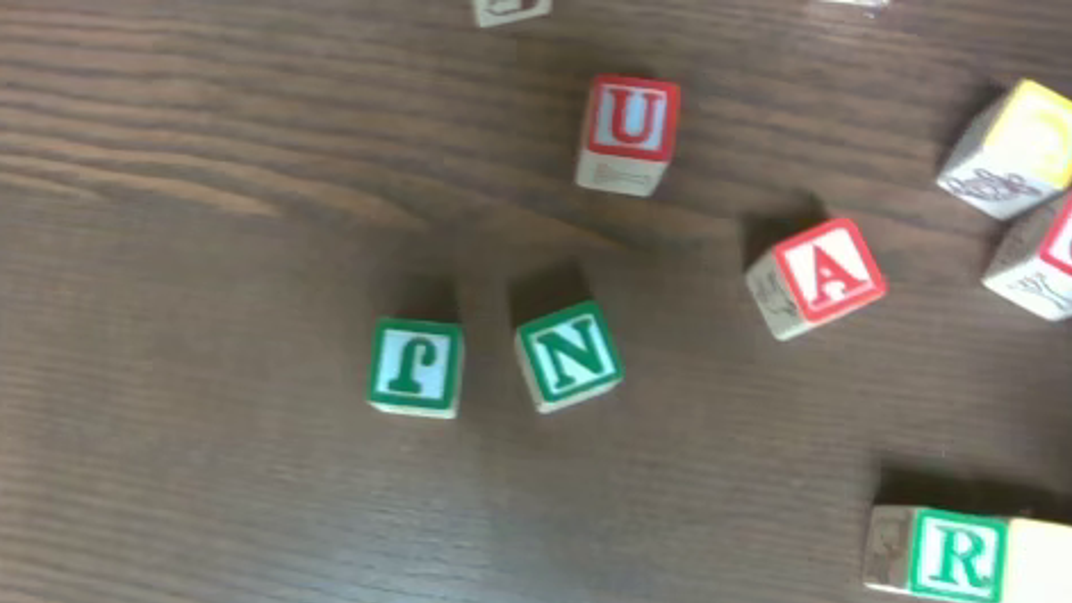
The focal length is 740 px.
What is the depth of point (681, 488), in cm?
27.4
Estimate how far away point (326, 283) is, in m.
0.291
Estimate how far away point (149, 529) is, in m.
0.284
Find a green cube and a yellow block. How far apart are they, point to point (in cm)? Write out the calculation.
Green cube: at (563, 342), depth: about 25.2 cm
Yellow block: at (1043, 135), depth: about 25.0 cm
Offset across the image: about 17.9 cm
Depth offset = 25.2 - 25.0 = 0.2 cm
Distance = sqrt(offset across the image^2 + depth offset^2) = sqrt(17.9^2 + 0.2^2) = 17.9 cm
